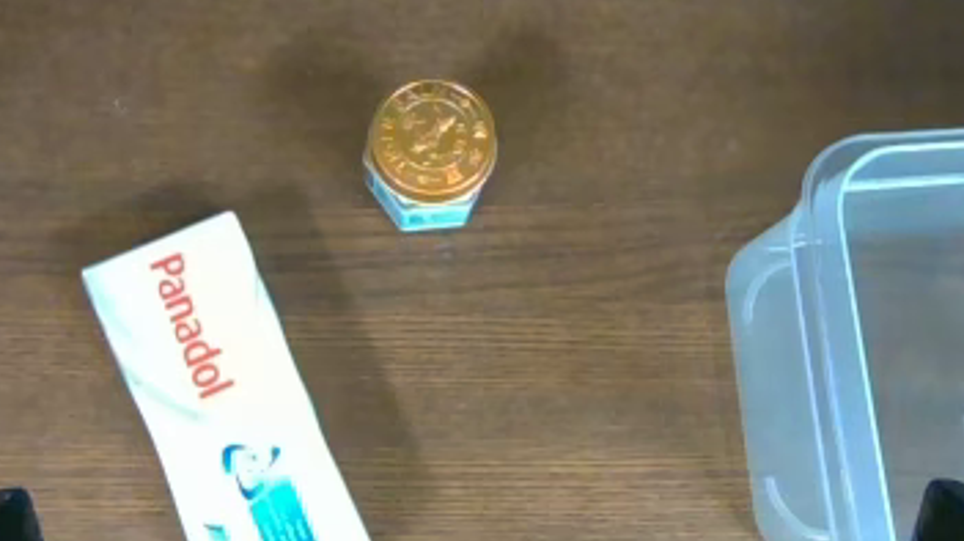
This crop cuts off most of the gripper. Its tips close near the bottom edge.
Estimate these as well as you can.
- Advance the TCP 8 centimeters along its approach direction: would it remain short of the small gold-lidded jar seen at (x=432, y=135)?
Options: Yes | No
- Yes
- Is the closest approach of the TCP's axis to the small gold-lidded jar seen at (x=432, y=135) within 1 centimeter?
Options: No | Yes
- No
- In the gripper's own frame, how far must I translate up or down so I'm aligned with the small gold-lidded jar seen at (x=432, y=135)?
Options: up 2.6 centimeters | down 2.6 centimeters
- down 2.6 centimeters
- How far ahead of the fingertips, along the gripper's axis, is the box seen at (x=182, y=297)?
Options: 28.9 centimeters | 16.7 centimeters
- 16.7 centimeters
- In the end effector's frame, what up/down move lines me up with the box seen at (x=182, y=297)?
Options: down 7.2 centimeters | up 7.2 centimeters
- down 7.2 centimeters
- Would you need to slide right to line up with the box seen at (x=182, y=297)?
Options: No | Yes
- No
